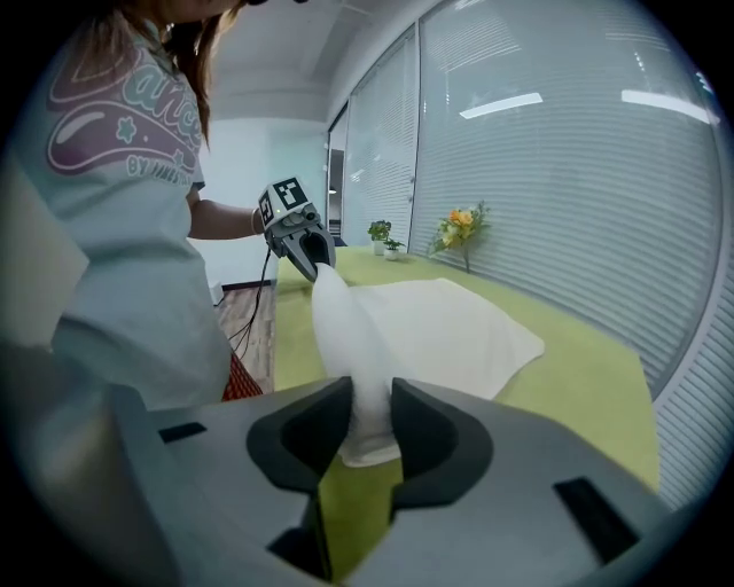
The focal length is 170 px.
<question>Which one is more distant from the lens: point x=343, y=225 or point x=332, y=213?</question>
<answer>Point x=332, y=213</answer>
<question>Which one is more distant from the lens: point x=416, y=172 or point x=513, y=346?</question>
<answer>Point x=416, y=172</answer>
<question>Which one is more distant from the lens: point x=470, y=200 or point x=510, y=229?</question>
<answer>Point x=470, y=200</answer>
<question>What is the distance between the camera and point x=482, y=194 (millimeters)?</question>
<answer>483 mm</answer>
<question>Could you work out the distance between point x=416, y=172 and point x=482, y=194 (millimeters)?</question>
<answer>386 mm</answer>
